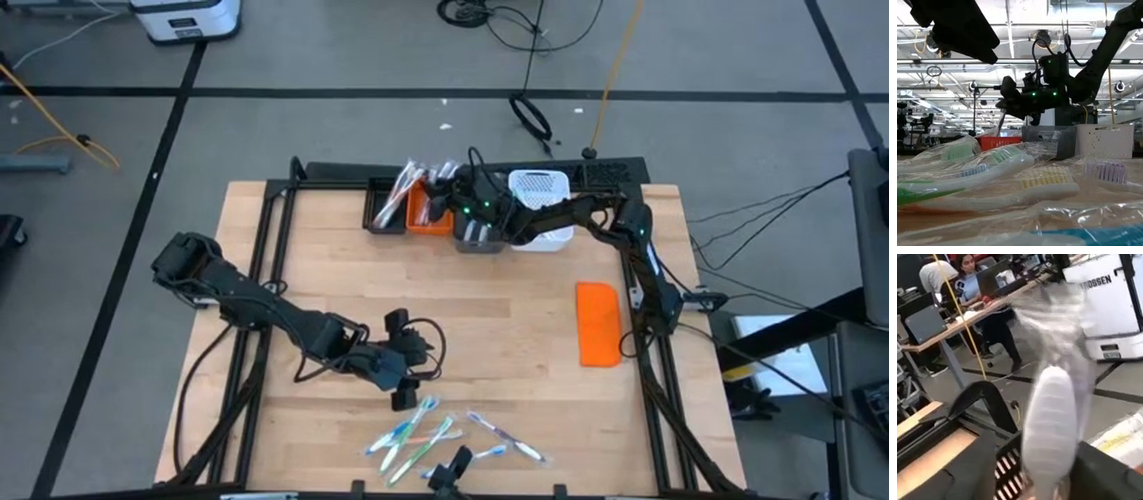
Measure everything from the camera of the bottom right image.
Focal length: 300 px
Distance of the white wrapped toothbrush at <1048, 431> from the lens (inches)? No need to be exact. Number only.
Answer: 3
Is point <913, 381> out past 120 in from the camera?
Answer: no
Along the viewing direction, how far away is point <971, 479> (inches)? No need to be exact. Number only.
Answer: 3
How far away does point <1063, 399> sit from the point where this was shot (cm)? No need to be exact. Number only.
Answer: 8
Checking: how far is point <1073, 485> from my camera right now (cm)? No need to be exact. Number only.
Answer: 9
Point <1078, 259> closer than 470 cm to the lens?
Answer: yes
